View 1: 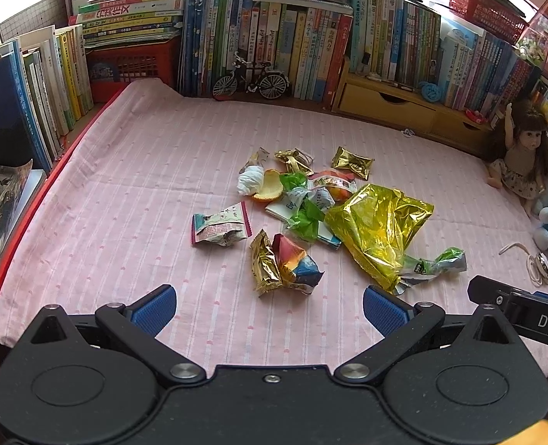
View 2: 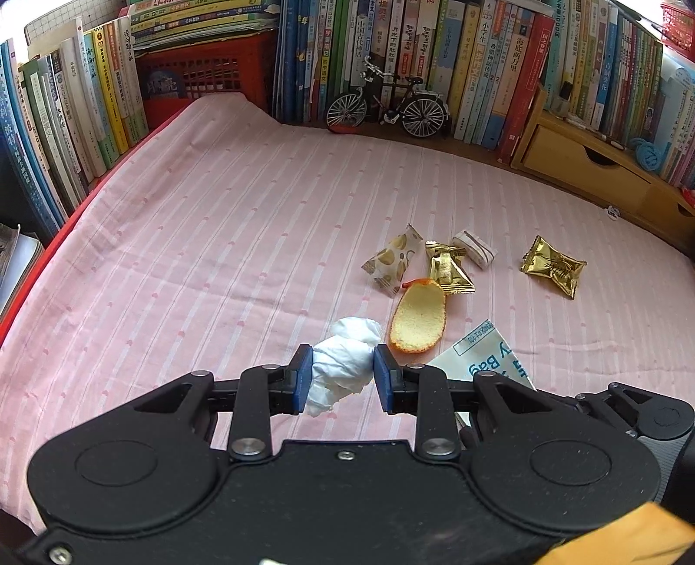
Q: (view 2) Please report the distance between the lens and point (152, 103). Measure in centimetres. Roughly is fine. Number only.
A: 41
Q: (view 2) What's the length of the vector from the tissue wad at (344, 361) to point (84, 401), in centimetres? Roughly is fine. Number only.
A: 23
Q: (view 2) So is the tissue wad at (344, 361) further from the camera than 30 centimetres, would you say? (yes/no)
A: no
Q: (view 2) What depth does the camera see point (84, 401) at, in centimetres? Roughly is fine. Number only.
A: 19
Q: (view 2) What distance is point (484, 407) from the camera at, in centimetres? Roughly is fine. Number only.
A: 8
